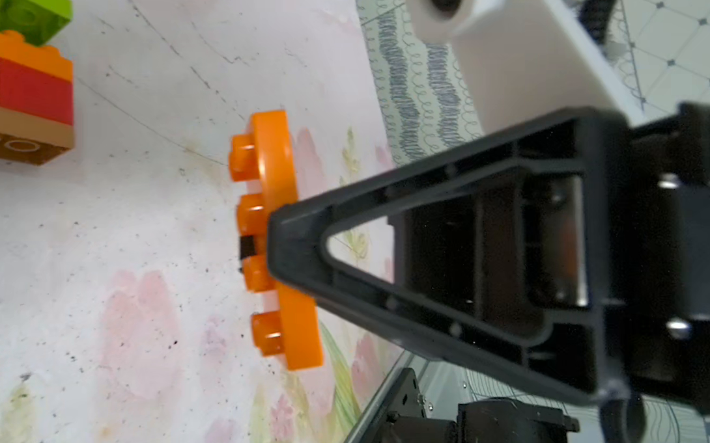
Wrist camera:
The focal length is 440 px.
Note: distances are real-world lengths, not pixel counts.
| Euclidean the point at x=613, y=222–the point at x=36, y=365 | 210 mm |
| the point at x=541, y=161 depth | 118 mm |
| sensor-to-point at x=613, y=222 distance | 120 mm |
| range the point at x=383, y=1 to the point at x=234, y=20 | 378 mm |
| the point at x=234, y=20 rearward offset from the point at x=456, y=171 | 223 mm |
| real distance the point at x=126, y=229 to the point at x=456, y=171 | 179 mm |
